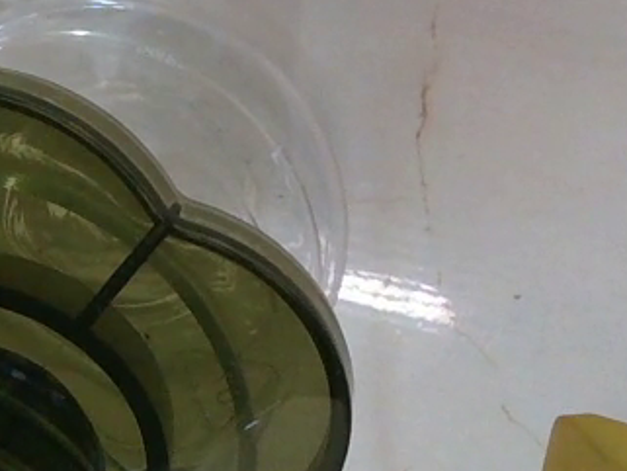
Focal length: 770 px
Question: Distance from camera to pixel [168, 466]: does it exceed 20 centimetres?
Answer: no

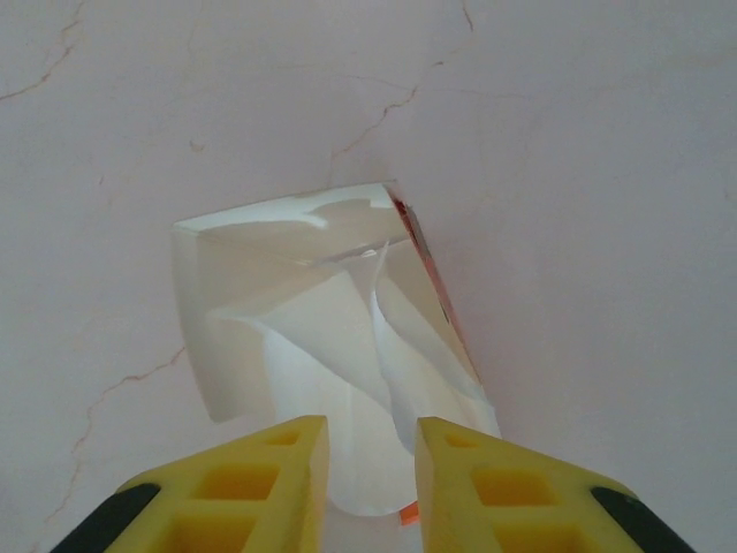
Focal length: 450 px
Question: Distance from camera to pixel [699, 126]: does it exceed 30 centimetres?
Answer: no

